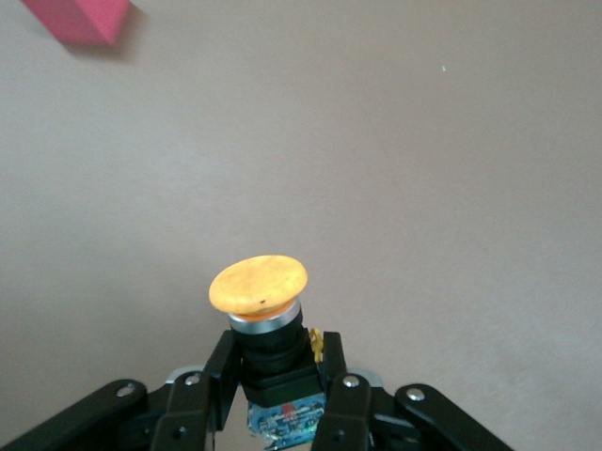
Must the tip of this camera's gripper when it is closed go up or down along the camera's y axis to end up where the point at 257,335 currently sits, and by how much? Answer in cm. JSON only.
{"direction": "up", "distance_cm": 2.3}

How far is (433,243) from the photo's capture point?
0.866 ft

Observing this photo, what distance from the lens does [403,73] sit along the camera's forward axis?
310mm

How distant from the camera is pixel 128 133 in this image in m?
0.320

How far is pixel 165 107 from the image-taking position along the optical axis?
324 millimetres

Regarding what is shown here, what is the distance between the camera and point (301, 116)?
1.008 ft

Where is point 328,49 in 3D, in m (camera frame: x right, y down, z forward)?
(0.022, -0.162, 0.325)

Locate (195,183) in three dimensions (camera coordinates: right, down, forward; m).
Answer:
(-0.089, -0.038, 0.299)

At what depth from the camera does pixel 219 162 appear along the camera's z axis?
0.991ft

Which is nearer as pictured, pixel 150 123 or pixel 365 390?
pixel 365 390

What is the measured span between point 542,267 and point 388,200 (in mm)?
115

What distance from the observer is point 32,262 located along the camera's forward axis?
11.51 inches

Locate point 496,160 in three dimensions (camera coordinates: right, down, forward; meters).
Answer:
(0.148, -0.053, 0.278)

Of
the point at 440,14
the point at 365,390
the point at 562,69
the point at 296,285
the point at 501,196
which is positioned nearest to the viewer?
the point at 365,390

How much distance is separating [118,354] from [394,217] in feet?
0.741

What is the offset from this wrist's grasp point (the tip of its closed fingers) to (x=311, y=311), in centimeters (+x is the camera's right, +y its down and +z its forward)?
(1.6, -0.4, 9.4)

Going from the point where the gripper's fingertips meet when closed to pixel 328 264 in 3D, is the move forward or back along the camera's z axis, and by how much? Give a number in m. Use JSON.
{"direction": "forward", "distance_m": 0.103}

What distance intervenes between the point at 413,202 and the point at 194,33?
0.262 m

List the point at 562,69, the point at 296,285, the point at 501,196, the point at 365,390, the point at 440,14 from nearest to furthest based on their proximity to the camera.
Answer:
1. the point at 365,390
2. the point at 296,285
3. the point at 501,196
4. the point at 562,69
5. the point at 440,14

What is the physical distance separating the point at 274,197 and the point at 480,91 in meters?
0.190

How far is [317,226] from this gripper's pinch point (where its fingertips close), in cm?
13.1

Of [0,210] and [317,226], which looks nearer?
[317,226]

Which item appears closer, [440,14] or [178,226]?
[178,226]

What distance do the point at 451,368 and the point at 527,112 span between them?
208 millimetres

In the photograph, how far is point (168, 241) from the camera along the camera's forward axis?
11.24 inches

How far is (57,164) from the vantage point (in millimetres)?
318

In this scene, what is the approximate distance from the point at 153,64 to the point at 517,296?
0.363 m
